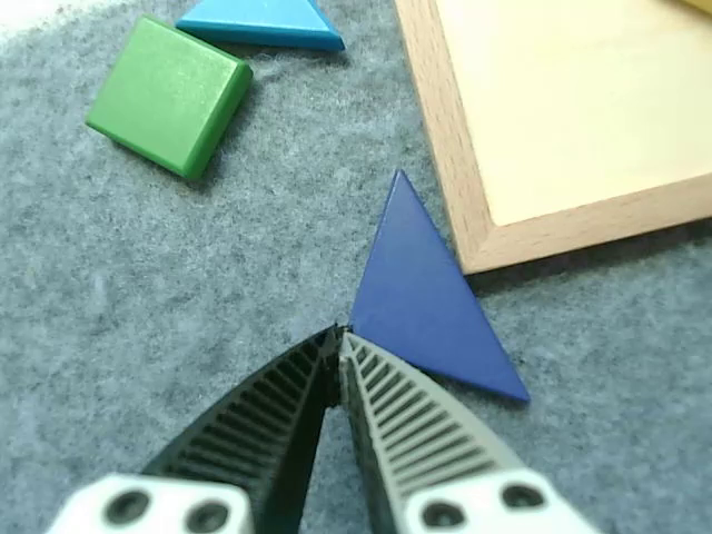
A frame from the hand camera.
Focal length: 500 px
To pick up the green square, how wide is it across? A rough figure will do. about 3 cm
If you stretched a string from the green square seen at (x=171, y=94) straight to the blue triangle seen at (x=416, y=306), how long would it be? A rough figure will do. about 9 cm
